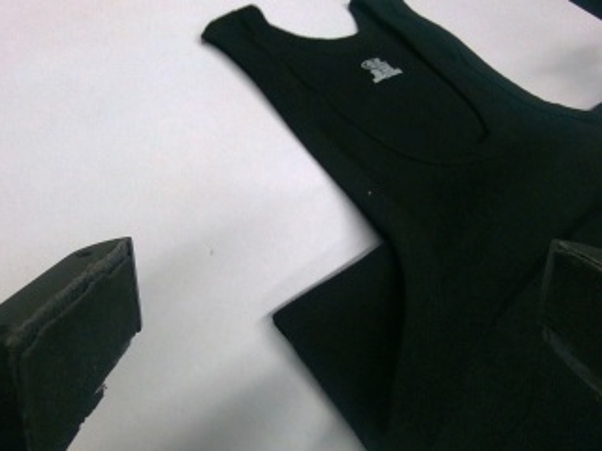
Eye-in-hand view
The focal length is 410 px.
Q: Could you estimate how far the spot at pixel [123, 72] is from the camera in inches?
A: approximately 9.3 inches
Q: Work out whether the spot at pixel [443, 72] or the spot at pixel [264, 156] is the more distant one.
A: the spot at pixel [443, 72]
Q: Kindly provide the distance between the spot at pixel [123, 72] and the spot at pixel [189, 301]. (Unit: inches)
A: approximately 6.0 inches
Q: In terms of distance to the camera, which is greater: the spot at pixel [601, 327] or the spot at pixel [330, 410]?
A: the spot at pixel [330, 410]
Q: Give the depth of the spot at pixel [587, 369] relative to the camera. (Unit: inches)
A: approximately 3.0 inches
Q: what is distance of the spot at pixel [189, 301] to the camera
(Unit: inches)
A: approximately 6.5 inches
